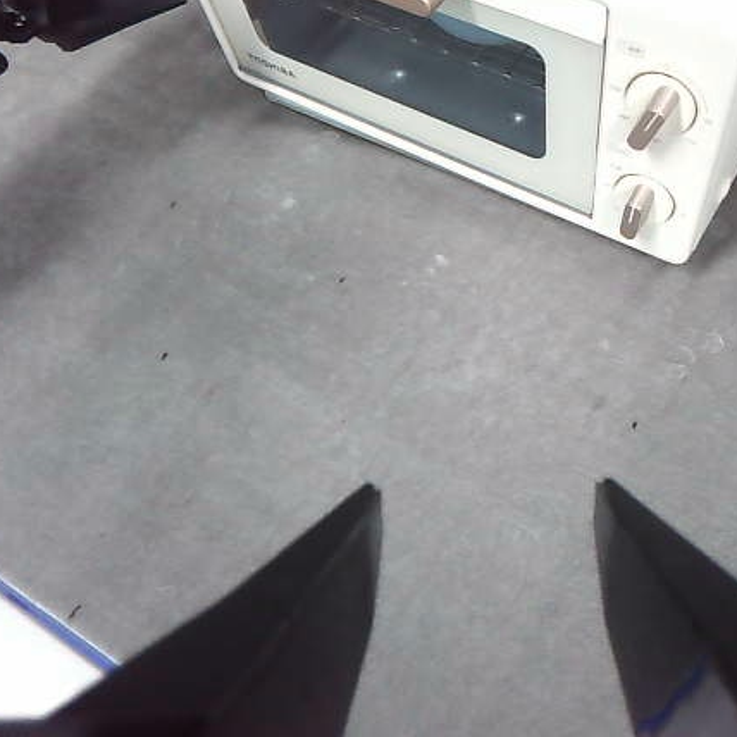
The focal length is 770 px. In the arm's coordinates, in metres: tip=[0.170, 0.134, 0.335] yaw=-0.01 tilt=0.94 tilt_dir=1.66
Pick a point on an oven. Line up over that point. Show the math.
Oven: pixel (732, 117)
Spot straight below the gripper: (560, 719)
Gap right in the image ≈ 0.098 m
Gap up in the image ≈ 0.242 m
Image right, in the arm's axes = (cos(yaw), sin(yaw)) = (cos(-0.01), sin(-0.01)) = (1.000, -0.010)
Image up, in the arm's axes = (-sin(yaw), cos(yaw)) = (0.010, 1.000)
Move = gap right * image right + gap up * image up = 0.098 * (1.000, -0.010) + 0.242 * (0.010, 1.000) = (0.100, 0.241) m
New position = tip + move = (0.170, 0.134) + (0.100, 0.241) = (0.270, 0.375) m
Length of the move = sqrt(0.100^2 + 0.241^2) = 0.261 m
Lined up to begin with (within 0.02 m)? 0.261 >= 0.02, so no
